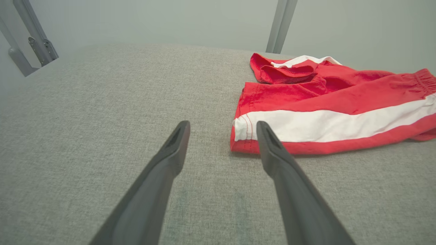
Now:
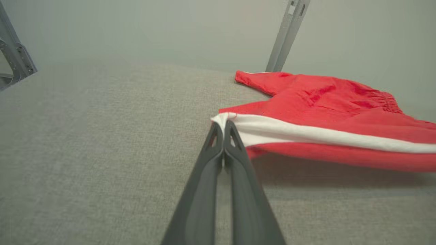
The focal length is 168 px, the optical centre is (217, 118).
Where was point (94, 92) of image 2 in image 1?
[115, 60]
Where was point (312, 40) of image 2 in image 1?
[309, 19]
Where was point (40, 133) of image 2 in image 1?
[79, 84]
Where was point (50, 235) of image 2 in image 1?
[91, 134]
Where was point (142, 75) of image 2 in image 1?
[151, 49]
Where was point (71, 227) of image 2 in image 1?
[105, 129]
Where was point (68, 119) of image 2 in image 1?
[97, 76]
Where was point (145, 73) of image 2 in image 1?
[154, 47]
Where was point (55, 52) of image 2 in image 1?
[76, 45]
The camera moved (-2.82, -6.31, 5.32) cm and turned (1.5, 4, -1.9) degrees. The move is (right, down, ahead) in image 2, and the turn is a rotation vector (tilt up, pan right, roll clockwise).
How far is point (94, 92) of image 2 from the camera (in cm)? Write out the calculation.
Match in image 1: (115, 60)
Lens distortion: small
Without the rotation = (115, 60) rotated by (-1.5, -4, 1.9) degrees = (101, 59)
Parallax in y = 59 − 92 = -33 px
Pixels from centre = 59 − 118 = -59 px
Depth = (focal length × move down − pixels from centre × move ahead) / parallax = (168 × (-6.31) − (-59) × 5.32) / (-33) = (-1060.08 − (-313.88)) / (-33) = -746.2 / (-33) = 22.6 cm
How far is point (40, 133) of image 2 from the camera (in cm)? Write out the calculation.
Match in image 1: (79, 84)
Lens distortion: too large to triangulate
Depth by eye ≈ 15.8 cm
